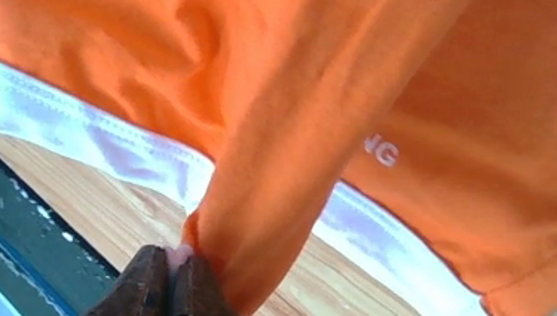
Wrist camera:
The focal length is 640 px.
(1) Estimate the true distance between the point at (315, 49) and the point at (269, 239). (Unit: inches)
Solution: 1.7 in
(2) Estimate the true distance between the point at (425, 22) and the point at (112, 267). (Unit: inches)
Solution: 9.6 in
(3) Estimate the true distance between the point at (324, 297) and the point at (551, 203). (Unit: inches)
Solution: 3.6 in
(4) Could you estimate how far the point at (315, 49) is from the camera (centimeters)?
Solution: 13.0 cm
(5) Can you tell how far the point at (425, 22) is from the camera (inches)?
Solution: 5.1 in
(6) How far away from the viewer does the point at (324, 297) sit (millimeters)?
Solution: 226 mm
